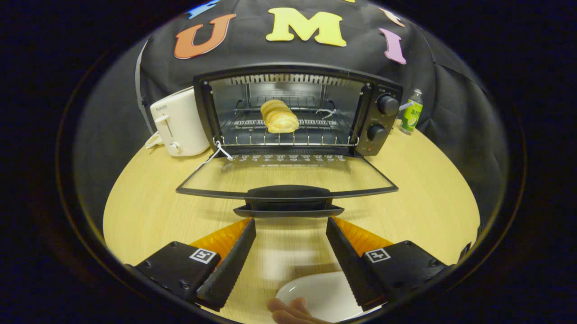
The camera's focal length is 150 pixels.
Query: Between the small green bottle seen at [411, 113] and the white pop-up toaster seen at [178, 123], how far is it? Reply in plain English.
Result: About 62.4 centimeters, straight-line.
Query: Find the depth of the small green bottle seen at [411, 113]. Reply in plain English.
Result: 33.1 centimeters.
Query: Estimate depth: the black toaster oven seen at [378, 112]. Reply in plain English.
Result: Around 18.4 centimeters.
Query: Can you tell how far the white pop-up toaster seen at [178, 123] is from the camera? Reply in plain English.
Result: About 19.8 centimeters from the camera.
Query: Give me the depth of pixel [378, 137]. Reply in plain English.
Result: Approximately 20.9 centimeters.
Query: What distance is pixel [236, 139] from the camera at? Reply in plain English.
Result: Around 25.2 centimeters.
